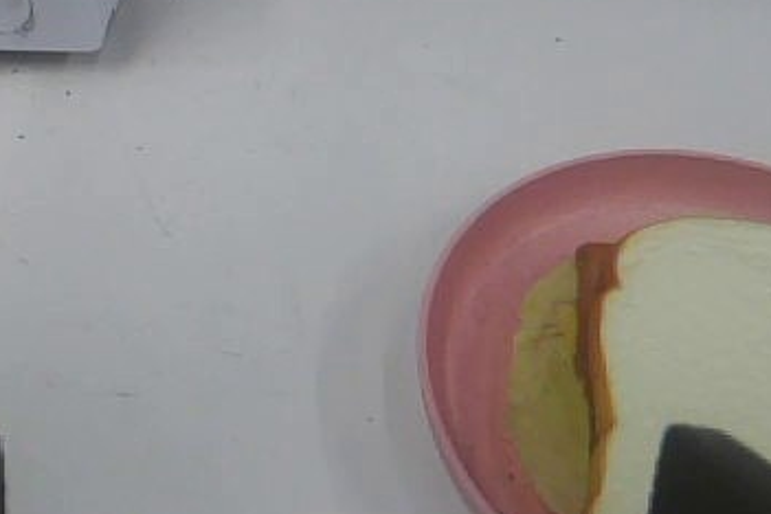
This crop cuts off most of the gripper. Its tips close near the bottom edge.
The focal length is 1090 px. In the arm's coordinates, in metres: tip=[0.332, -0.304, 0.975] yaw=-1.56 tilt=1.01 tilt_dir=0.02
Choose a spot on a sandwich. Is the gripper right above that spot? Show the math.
Sandwich: at (745, 354)
Going straight down, the gripper lands: below the image
Offset right in the image ≈ 0.142 m
Offset up in the image ≈ 0.134 m
Image right, in the arm's axes = (cos(yaw), sin(yaw)) = (cos(-1.56), sin(-1.56)) = (0.011, -1.000)
Image up, in the arm's axes = (-sin(yaw), cos(yaw)) = (1.000, 0.011)
Move = offset right × image right + offset up × image up = 0.142 × (0.011, -1.000) + 0.134 × (1.000, 0.011) = (0.136, -0.141) m
Goal = tip + move = (0.332, -0.304) + (0.136, -0.141) = (0.468, -0.445) m
Length of the move = √(0.136² + (-0.141)²) = 0.196 m
Lined up (within 0.02 m)? 0.196 ≥ 0.02, so no
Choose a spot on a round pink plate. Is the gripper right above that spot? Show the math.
Round pink plate: at (449, 310)
Going straight down, the gripper lands: below the image
Offset right in the image ≈ 0.051 m
Offset up in the image ≈ 0.174 m
Image right, in the arm's axes = (cos(yaw), sin(yaw)) = (cos(-1.56), sin(-1.56)) = (0.011, -1.000)
Image up, in the arm's axes = (-sin(yaw), cos(yaw)) = (1.000, 0.011)
Move = offset right × image right + offset up × image up = 0.051 × (0.011, -1.000) + 0.174 × (1.000, 0.011) = (0.175, -0.049) m
Goal = tip + move = (0.332, -0.304) + (0.175, -0.049) = (0.507, -0.353) m
Length of the move = √(0.175² + (-0.049)²) = 0.182 m
Lined up (within 0.02 m)? 0.182 ≥ 0.02, so no
